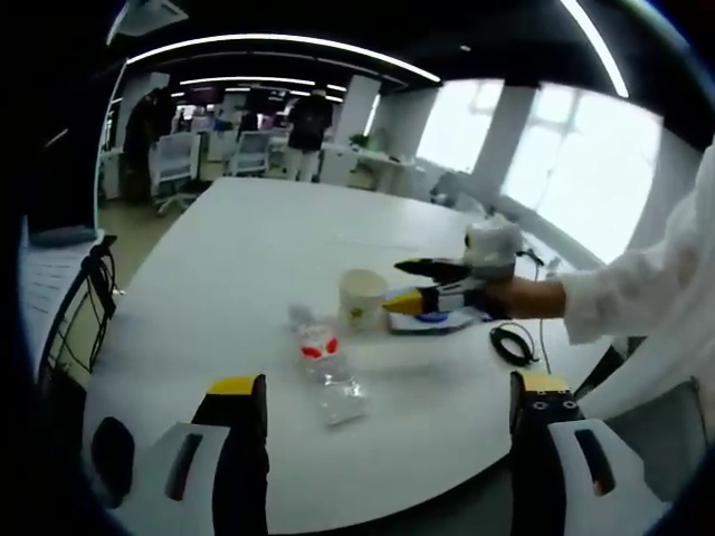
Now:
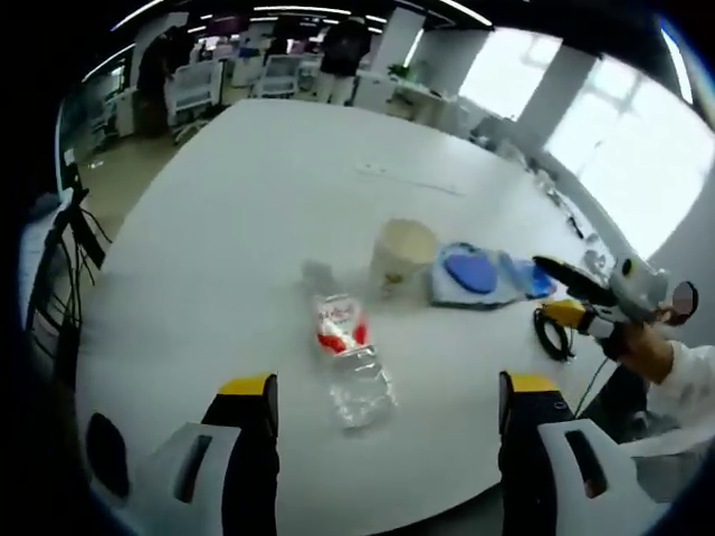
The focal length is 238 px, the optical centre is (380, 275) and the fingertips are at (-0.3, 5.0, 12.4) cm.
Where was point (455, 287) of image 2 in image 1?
[411, 318]
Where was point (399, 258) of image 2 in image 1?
[355, 295]
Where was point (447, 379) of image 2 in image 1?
[412, 386]
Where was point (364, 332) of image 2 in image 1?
[336, 343]
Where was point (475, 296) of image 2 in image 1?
[430, 324]
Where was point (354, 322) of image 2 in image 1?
[327, 337]
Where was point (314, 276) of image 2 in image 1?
[297, 317]
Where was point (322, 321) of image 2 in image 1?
[303, 339]
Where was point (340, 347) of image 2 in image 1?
[317, 354]
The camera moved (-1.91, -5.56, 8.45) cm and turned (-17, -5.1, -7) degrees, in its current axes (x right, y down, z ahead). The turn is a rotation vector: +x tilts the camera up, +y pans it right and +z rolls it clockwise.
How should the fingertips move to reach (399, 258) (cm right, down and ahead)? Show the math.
Match in image 1: (355, 295)
Lens distortion: small
Corrected for the turn = (355, 295) rotated by (17, 5.1, 7) degrees = (378, 222)
Parallax in y = 222 - 258 = -36 px
Pixels from centre = 222 - 275 = -53 px
Depth = (focal length * move down - pixels from centre * move ahead) / parallax = (238 * (-5.56) - (-53) * 8.45) / (-36) = (-1323.28 - (-447.85)) / (-36) = -875.43 / (-36) = 24.3 cm
Right of the camera = (x - centre x) * depth / focal length = (399 - 380) * 24.3 / 238 = 1.9 cm
Down from the camera = (y - centre y) * depth / focal length = (258 - 275) * 24.3 / 238 = -1.7 cm
Offset = (right, down, depth) - fingertips = (1.9, -1.7, 24.3) - (-0.3, 5.0, 12.4) = (2.2, -6.7, 11.9) cm
Between the fingers? no
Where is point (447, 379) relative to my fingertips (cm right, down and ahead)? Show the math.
Match in image 1: (412, 386)
Lens distortion: small
Corrected for the turn = (412, 386) rotated by (17, 5.1, 7) degrees = (421, 313)
Parallax in y = 313 - 379 = -66 px
Pixels from centre = 313 - 275 = 38 px
Depth = (focal length * move down - pixels from centre * move ahead) / parallax = (238 * (-5.56) - 38 * 8.45) / (-66) = (-1323.28 - 321.1) / (-66) = -1644.38 / (-66) = 24.9 cm
Right of the camera: about 7.7 cm
Down from the camera: about 11.9 cm
Offset = (right, down, depth) - fingertips = (7.7, 11.9, 24.9) - (-0.3, 5.0, 12.4) = (8.0, 6.9, 12.5) cm
Between the fingers? no
